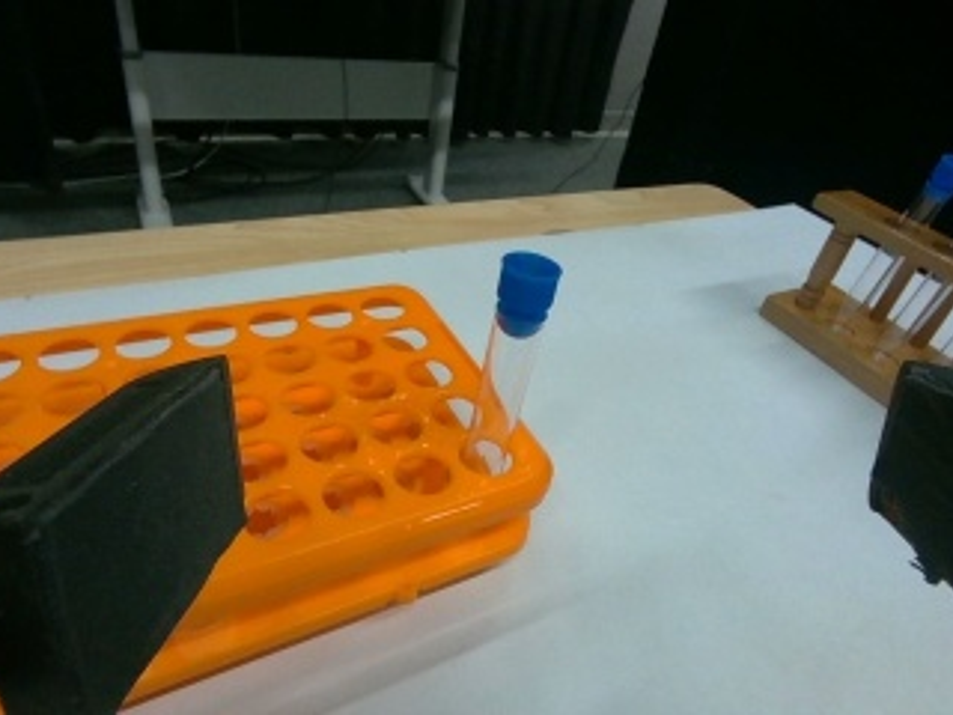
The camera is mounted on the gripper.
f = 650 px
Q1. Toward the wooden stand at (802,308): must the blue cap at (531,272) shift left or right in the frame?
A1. Right

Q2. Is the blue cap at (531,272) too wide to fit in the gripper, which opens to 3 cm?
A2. No

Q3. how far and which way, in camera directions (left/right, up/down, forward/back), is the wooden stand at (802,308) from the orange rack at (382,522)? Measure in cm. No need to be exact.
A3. 23 cm right; 8 cm up; 22 cm forward

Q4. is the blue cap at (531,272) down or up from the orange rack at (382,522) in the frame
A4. Up

